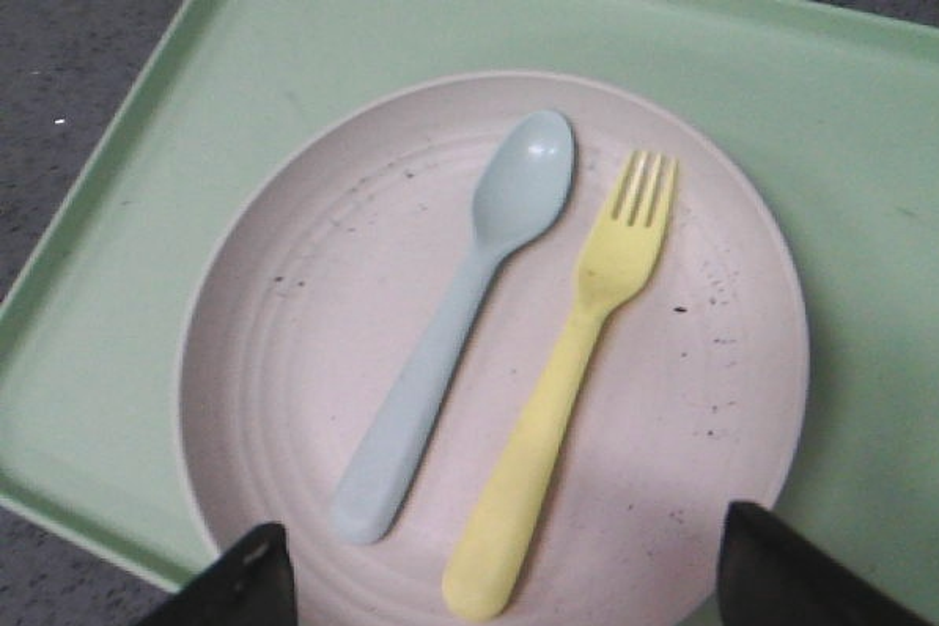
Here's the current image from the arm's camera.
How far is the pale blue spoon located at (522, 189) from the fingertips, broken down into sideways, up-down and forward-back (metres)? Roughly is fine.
0.00 m to the right, 0.03 m up and 0.18 m forward to reach the pale blue spoon.
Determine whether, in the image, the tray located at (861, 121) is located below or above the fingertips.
The tray located at (861, 121) appears above the fingertips in the image.
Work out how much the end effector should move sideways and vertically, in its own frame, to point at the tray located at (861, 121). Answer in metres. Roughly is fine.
Aligning the claw with the tray located at (861, 121) in the tool frame takes 0.12 m to the right and 0.05 m up.
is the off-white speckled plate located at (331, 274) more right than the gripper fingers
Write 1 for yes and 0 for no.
0
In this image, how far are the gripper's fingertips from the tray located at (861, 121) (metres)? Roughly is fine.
Something like 0.23 m.
